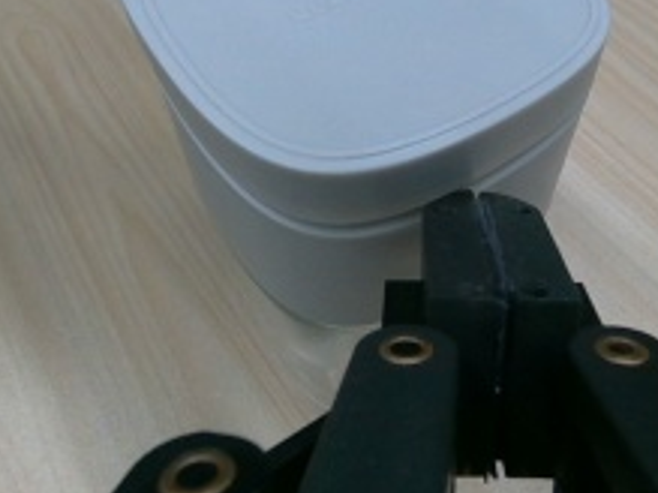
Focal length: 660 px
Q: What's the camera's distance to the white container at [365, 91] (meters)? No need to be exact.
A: About 0.08 m.
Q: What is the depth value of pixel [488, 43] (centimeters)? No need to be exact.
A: About 8 cm.
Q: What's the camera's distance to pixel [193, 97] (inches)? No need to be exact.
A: Its depth is about 4 in.
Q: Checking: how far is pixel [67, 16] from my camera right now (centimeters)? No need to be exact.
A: Approximately 28 cm.
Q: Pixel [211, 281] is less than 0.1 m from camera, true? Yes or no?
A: no
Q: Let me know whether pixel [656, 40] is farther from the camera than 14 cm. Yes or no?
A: yes
